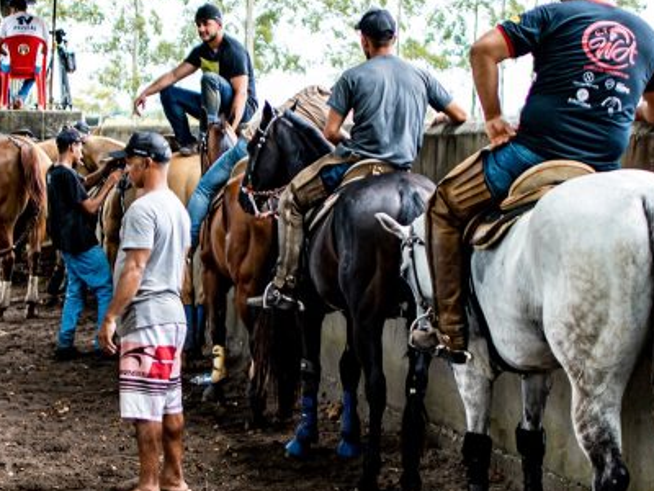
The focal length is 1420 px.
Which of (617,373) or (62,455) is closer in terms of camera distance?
(617,373)

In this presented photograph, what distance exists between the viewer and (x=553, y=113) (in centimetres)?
668

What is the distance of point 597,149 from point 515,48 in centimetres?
61

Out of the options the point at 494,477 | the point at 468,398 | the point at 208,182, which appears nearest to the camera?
the point at 468,398

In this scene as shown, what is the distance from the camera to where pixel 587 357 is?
599 cm

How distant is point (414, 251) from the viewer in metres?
7.90

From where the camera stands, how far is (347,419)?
9.66 meters

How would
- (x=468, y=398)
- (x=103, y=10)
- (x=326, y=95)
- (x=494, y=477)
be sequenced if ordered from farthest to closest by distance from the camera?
(x=103, y=10), (x=326, y=95), (x=494, y=477), (x=468, y=398)

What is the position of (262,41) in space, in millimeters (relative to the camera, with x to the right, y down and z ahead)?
(-2537, -8009, 55498)

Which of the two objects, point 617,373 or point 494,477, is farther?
point 494,477

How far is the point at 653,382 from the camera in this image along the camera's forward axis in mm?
6570

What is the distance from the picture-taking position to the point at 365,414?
35.6 feet

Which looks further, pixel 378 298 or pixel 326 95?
pixel 326 95

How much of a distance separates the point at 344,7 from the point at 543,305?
5006 centimetres

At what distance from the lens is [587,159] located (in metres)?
6.68

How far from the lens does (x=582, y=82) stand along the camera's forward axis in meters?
6.56

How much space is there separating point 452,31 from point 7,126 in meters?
33.9

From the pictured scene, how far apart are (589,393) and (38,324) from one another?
10.3m

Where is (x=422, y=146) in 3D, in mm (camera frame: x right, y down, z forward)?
(701, -727, 10430)

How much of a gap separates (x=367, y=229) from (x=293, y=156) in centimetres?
172

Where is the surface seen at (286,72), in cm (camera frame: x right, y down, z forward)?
(-156, -675, 5525)

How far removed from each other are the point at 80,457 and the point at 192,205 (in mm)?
3449

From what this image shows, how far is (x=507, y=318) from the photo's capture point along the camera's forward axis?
22.1 ft
